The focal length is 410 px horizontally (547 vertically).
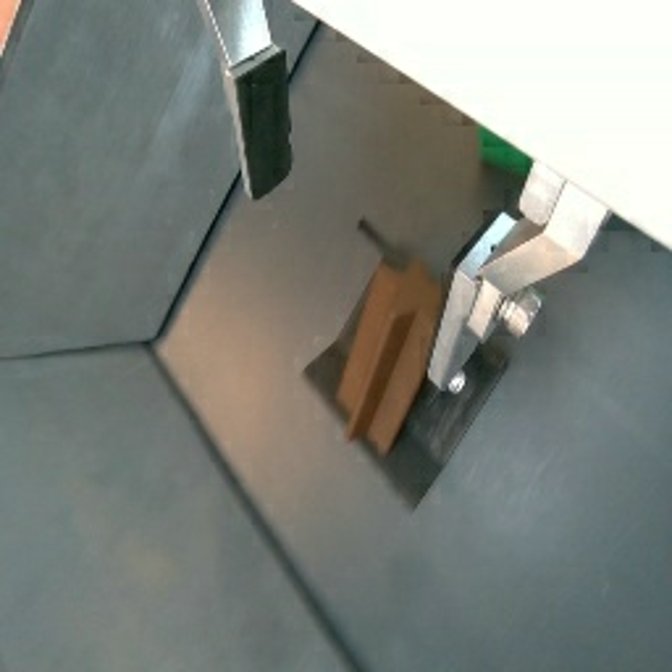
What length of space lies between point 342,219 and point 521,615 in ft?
0.911

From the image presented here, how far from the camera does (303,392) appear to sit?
380 mm

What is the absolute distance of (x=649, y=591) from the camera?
267mm

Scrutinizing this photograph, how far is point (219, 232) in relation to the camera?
0.433 m

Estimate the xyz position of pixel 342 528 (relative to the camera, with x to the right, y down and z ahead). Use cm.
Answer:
(1.2, 12.6, 35.6)

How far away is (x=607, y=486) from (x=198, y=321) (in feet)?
1.239

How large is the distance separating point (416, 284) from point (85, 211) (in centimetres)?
33.7

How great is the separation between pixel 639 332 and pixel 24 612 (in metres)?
0.489

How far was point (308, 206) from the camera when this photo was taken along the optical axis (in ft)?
1.282

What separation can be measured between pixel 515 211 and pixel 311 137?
0.193 meters

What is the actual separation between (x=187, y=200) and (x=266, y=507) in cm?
24.3

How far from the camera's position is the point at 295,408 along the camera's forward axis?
38.3 cm

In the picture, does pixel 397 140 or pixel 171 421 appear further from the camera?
pixel 171 421

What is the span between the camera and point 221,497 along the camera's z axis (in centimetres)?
39.0

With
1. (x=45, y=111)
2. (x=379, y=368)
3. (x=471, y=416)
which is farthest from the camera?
(x=45, y=111)

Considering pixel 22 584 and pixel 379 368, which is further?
pixel 22 584

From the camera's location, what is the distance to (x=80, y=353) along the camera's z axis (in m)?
0.448

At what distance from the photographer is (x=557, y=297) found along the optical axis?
0.300m

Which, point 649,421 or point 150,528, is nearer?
point 649,421

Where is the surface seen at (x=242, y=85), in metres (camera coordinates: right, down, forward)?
(-0.028, -0.062, 0.134)

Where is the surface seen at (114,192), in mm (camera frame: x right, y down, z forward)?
(-212, -106, 403)

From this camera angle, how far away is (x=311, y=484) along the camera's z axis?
37.1cm

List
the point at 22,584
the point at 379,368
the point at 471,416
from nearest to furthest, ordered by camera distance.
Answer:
the point at 379,368, the point at 471,416, the point at 22,584
